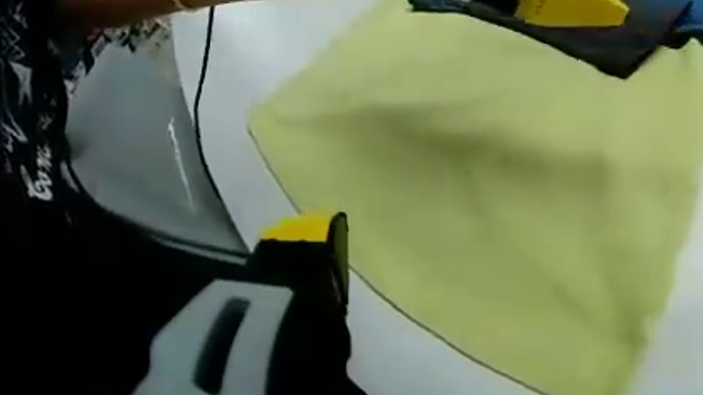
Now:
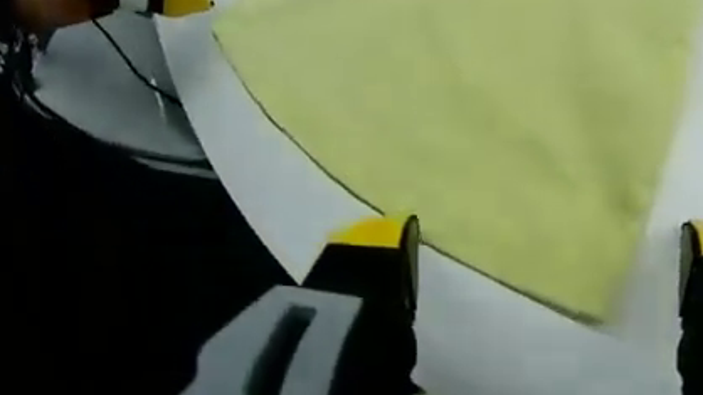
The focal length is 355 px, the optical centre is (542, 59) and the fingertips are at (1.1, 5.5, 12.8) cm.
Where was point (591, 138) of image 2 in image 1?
[605, 281]
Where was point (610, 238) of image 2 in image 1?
[619, 357]
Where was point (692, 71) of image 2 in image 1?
[696, 214]
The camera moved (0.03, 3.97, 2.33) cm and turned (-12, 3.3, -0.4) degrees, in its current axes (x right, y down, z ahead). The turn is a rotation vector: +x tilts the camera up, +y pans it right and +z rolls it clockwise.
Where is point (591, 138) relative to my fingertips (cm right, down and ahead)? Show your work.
In image 1: (605, 281)
Lens distortion: too large to triangulate
Estimated depth ≈ 13.8 cm
Right of the camera = (x - centre x) × depth / focal length = (591 - 542) × 13.8 / 355 = 1.9 cm
Down from the camera = (y - centre y) × depth / focal length = (138 - 59) × 13.8 / 355 = 3.1 cm
Offset = (right, down, depth) - fingertips = (1.9, 3.1, 13.8) - (1.1, 5.5, 12.8) = (0.8, -2.4, 1.0) cm
If I closed now, would that point be between the fingertips? no
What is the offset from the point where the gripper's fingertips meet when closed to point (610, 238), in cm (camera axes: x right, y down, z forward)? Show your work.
In image 1: (619, 357)
Lens distortion: too large to triangulate
Estimated depth ≈ 11.4 cm
Right of the camera ≈ 2.4 cm
Down from the camera ≈ 6.4 cm
Offset = (right, down, depth) - fingertips = (2.4, 6.4, 11.4) - (1.1, 5.5, 12.8) = (1.3, 0.9, -1.4) cm
If I closed now, would that point be between the fingertips? yes
